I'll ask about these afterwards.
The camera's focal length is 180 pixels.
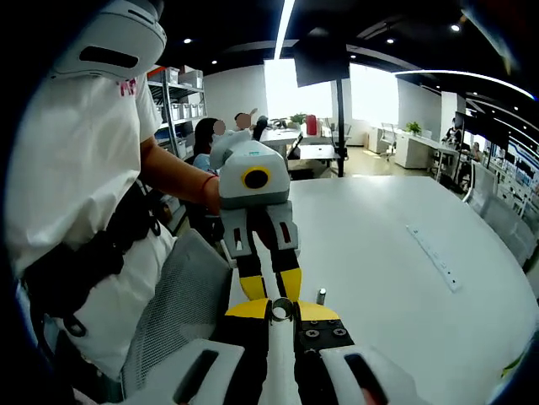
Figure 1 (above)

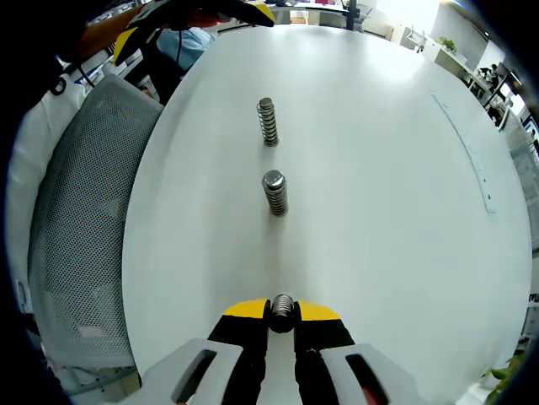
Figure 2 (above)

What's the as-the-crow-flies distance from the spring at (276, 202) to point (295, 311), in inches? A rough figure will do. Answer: approx 3 inches
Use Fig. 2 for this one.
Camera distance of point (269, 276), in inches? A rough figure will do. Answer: It's roughly 6 inches from the lens.
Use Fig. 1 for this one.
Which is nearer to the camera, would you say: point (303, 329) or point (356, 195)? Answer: Point (303, 329) is closer.
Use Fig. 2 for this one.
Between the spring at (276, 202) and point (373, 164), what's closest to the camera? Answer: The nearer one is the spring at (276, 202).
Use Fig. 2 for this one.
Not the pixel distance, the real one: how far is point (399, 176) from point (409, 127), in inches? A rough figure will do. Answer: Estimated: 4 inches.
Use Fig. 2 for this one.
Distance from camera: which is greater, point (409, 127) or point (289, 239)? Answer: Point (409, 127), I'd say.
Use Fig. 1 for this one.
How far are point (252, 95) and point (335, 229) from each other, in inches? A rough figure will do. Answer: The distance is about 167 inches.
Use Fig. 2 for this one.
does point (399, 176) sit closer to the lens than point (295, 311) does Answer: no
